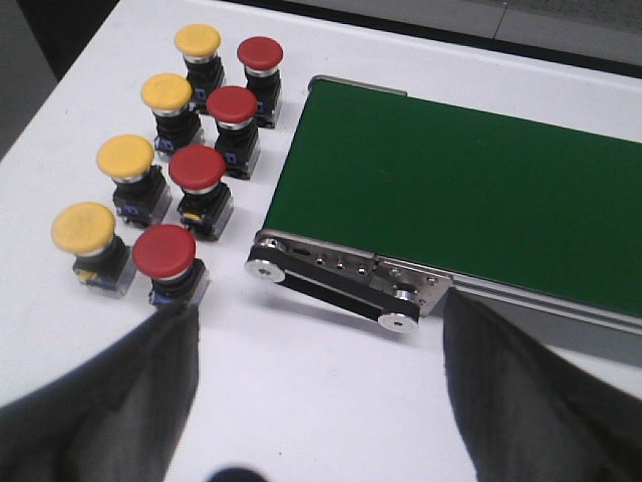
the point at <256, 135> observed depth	42.3 centimeters.
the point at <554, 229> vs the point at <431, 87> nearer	The point at <554, 229>.
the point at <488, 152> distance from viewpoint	37.5 centimeters.
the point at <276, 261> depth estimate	31.6 centimeters.
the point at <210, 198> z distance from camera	36.4 centimeters.
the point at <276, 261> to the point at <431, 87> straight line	28.7 centimeters.
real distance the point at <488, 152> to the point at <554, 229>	7.5 centimeters.
